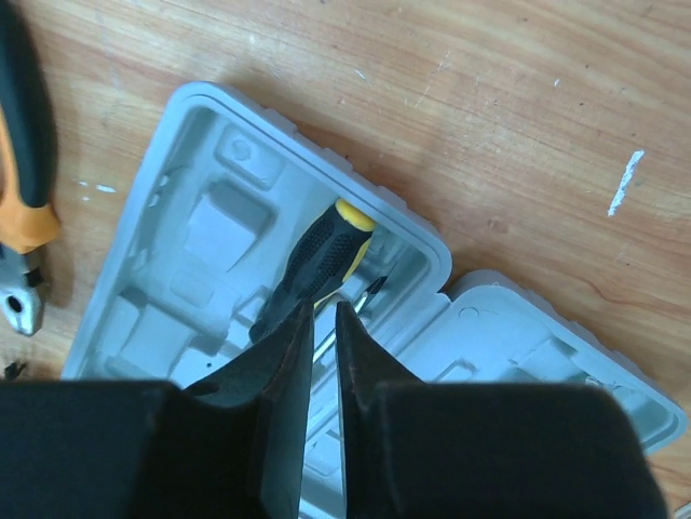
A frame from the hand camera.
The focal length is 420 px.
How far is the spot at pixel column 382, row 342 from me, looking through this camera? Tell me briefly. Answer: The spot at pixel column 382, row 342 is at a depth of 18.4 cm.
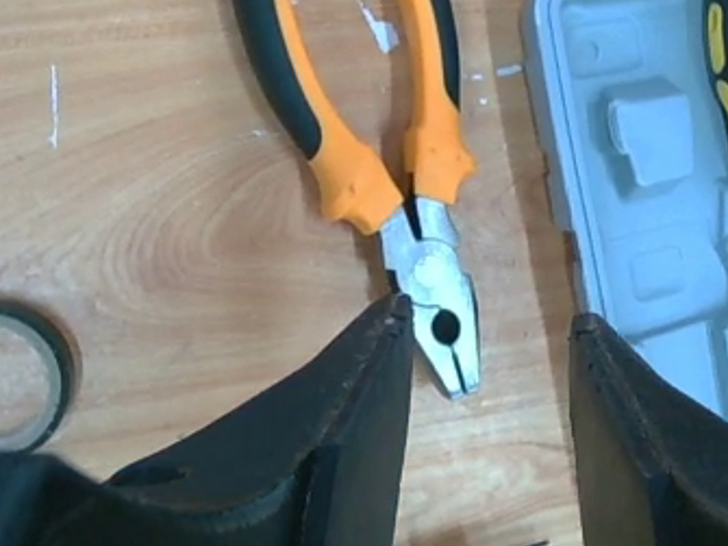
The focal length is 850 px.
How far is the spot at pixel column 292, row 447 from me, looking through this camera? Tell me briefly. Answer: The spot at pixel column 292, row 447 is at a depth of 8.7 cm.
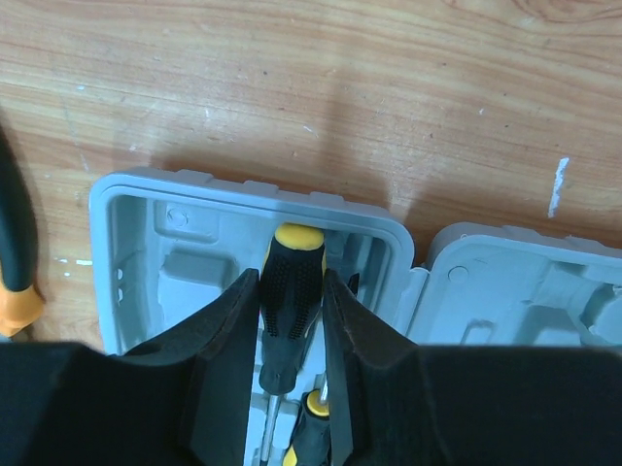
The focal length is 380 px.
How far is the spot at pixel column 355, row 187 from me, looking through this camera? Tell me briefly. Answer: The spot at pixel column 355, row 187 is at a depth of 16.3 cm.
